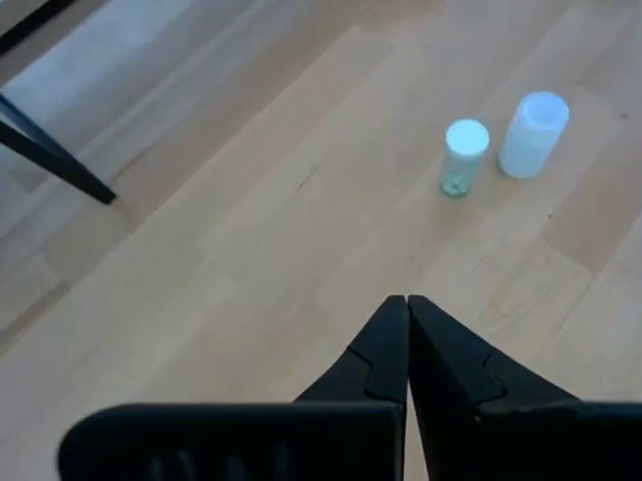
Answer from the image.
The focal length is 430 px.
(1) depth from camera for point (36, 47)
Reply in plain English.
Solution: Looks like 43.6 centimetres.
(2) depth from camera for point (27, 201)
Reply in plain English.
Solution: Looks like 37.3 centimetres.
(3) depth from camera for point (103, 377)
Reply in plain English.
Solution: Looks like 30.9 centimetres.
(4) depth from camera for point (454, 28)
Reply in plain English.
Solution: Looks like 37.2 centimetres.
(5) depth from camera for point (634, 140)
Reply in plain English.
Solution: Looks like 30.8 centimetres.
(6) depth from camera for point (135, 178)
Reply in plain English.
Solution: Looks like 36.6 centimetres.
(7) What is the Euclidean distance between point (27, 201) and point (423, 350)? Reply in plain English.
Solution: Approximately 39.3 centimetres.
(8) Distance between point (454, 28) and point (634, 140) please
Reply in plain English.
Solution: My estimate is 17.7 centimetres.
